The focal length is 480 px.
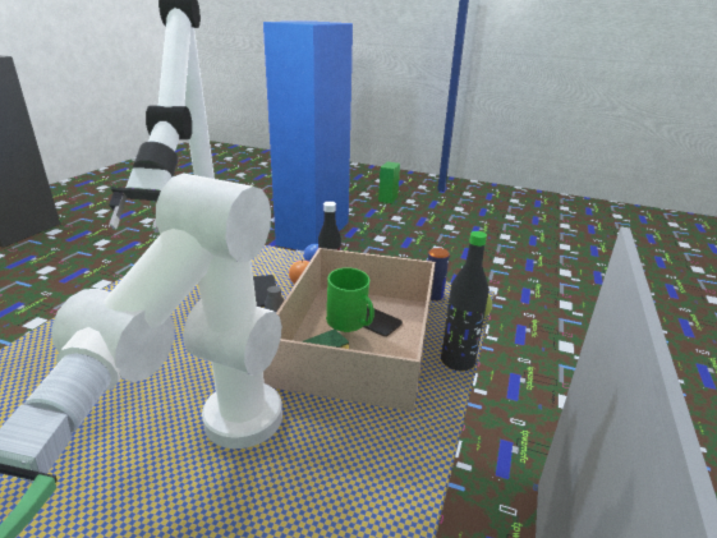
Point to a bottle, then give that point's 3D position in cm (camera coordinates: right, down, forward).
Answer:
(467, 309), at (21.5, 8.1, 94.8)

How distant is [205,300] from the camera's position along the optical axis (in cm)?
71.9

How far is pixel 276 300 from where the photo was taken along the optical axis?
1.079 metres

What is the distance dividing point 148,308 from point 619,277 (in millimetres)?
940

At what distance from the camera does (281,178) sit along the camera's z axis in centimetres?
288.2

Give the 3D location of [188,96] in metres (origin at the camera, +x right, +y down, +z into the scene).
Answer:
(-0.359, -0.364, 1.029)

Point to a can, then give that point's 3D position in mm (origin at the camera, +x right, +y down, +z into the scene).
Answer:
(439,271), at (204, 7, 1219)

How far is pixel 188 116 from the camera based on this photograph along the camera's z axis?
879mm

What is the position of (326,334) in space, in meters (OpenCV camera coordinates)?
(-0.070, 0.143, 1.051)

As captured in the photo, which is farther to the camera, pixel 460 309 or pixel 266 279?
pixel 266 279

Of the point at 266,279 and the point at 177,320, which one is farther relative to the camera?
the point at 266,279

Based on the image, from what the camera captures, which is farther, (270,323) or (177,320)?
(177,320)

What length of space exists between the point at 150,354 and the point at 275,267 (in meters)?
0.732

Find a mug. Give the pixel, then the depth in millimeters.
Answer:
[348, 303], 1021 millimeters

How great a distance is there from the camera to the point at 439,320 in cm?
118.7

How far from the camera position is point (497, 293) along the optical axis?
2.678 m

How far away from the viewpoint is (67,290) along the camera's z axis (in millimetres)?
2565

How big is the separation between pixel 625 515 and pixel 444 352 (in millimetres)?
434

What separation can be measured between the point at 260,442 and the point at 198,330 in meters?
0.232

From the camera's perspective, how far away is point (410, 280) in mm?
1233
